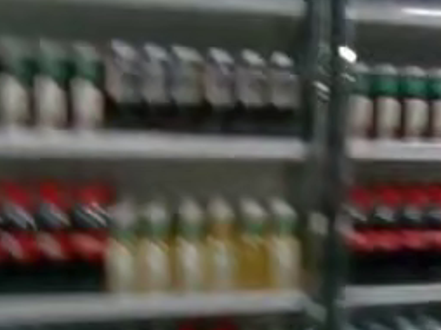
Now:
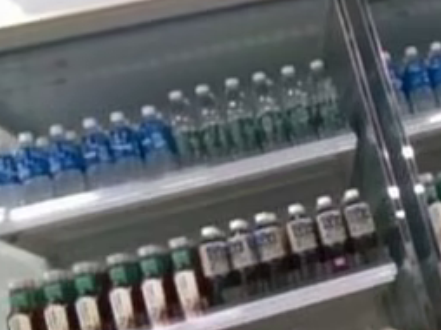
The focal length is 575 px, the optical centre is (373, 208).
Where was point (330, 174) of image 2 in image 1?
[266, 29]
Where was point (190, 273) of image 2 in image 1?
[92, 87]
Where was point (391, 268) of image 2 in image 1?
[300, 146]
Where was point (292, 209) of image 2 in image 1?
[216, 53]
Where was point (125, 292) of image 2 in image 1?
[17, 85]
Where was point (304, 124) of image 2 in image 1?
out of view
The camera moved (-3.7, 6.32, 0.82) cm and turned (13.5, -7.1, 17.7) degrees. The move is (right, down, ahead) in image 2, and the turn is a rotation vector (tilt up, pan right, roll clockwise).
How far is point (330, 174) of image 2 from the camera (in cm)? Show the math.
In image 1: (266, 29)
Lens distortion: small
With the camera's turn undone = (266, 29) rotated by (-13.5, 7.1, -17.7) degrees = (314, 198)
Shift in y = 198 - 174 = 24 px
Pixels from centre = 198 - 208 = -10 px
Depth = (focal length · move down - pixels from centre · move ahead) / shift = (575 · 6.32 - (-10) · 0.82) / 24 = (3634 - (-8.2)) / 24 = 3642.2 / 24 = 151.8 cm
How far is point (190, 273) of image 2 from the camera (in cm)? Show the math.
In image 1: (92, 87)
Lens distortion: small
With the camera's turn undone = (92, 87) rotated by (-13.5, 7.1, -17.7) degrees = (174, 300)
Shift in y = 300 - 273 = 27 px
Pixels from centre = 300 - 208 = 92 px
Depth = (focal length · move down - pixels from centre · move ahead) / shift = (575 · 6.32 - 92 · 0.82) / 27 = (3634 - 75.44) / 27 = 3558.56 / 27 = 131.8 cm
